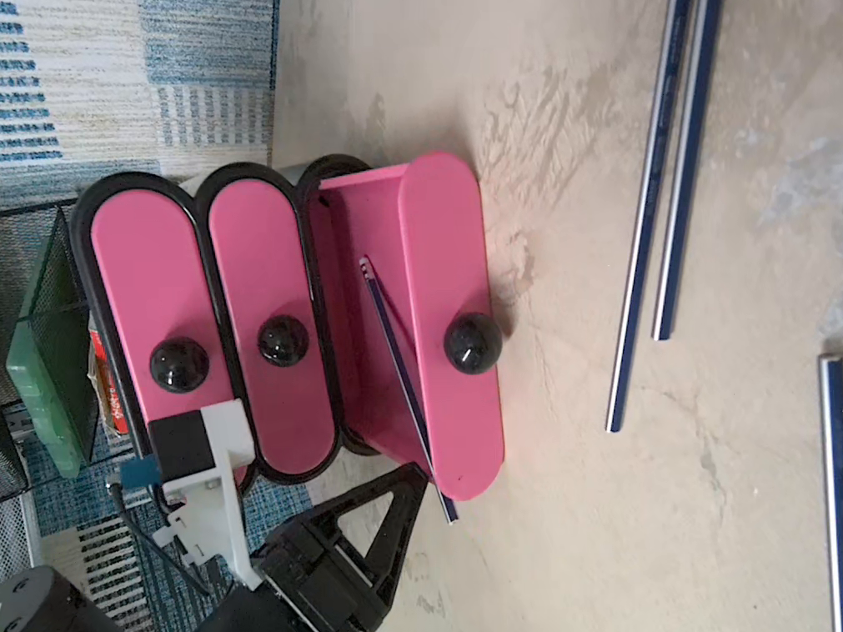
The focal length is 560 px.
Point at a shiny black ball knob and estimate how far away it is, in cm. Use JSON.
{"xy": [472, 339], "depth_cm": 29.3}
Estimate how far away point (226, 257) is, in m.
0.339
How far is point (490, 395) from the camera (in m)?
0.328
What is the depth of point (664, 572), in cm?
25.4
